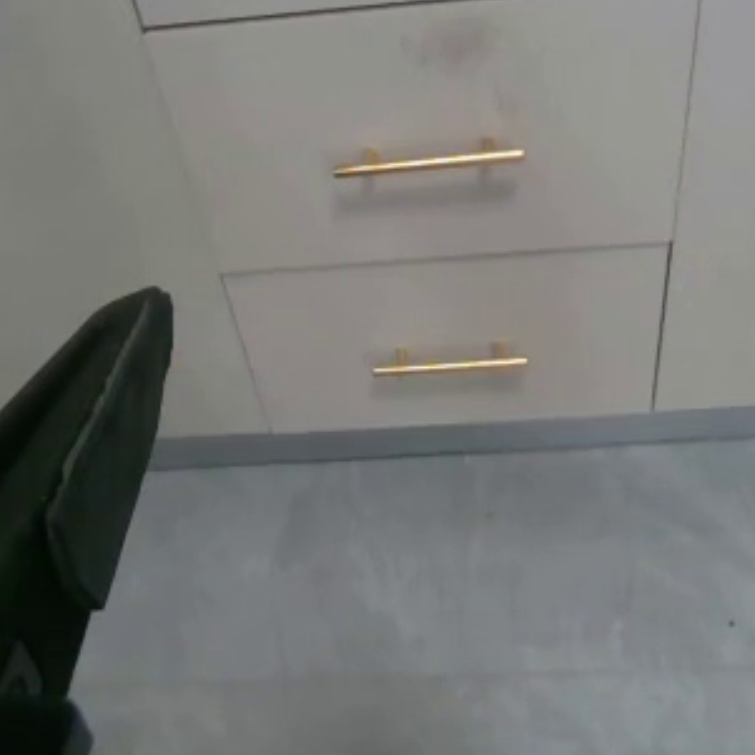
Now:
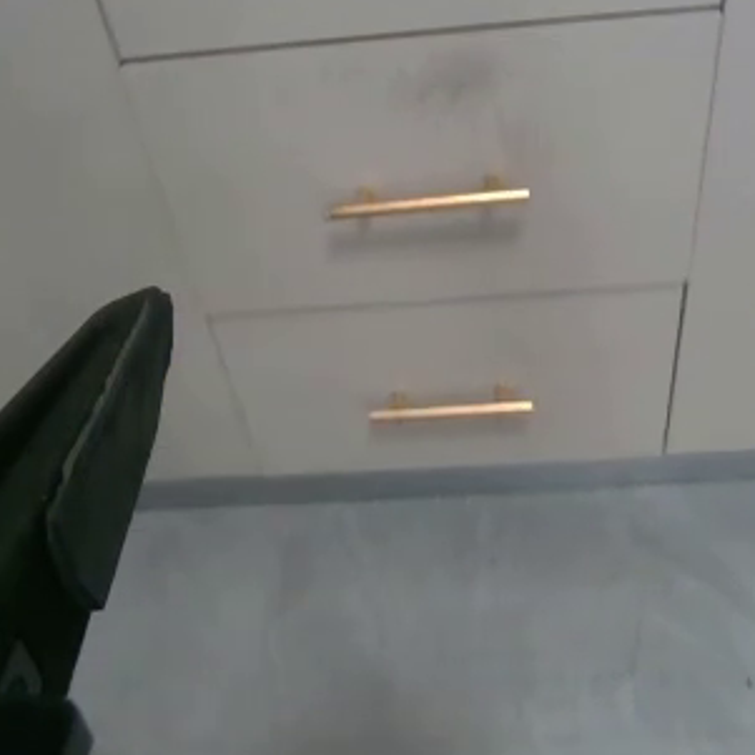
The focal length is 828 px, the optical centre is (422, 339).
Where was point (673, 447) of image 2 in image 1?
[661, 405]
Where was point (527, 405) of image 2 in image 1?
[523, 361]
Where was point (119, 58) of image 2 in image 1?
[141, 27]
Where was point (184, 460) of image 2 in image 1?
[198, 417]
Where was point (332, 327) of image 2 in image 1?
[338, 285]
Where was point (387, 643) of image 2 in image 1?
[389, 591]
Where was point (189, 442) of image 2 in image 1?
[204, 398]
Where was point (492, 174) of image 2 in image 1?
[489, 136]
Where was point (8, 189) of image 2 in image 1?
[37, 150]
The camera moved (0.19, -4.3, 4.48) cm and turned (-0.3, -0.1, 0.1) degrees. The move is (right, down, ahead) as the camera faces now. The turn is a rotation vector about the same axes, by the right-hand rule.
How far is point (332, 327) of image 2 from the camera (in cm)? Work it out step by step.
In image 1: (338, 285)
Lens distortion: small
With the camera's turn undone = (338, 285) rotated by (0.3, 0.1, -0.1) degrees = (339, 281)
Disparity in y = 281 - 327 = -46 px
Pixels from centre = 281 - 339 = -58 px
Depth = (focal length * move down - pixels from centre * move ahead) / disparity = (828 * (-4.3) - (-58) * 4.48) / (-46) = (-3560.4 - (-259.84)) / (-46) = -3300.56 / (-46) = 71.8 cm
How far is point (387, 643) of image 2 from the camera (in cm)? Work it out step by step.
In image 1: (389, 591)
Lens distortion: small
With the camera's turn undone = (389, 591) rotated by (0.3, 0.1, -0.1) degrees = (391, 586)
Disparity in y = 586 - 643 = -57 px
Pixels from centre = 586 - 339 = 247 px
Depth = (focal length * move down - pixels from centre * move ahead) / disparity = (828 * (-4.3) - 247 * 4.48) / (-57) = (-3560.4 - 1106.56) / (-57) = -4666.96 / (-57) = 81.9 cm
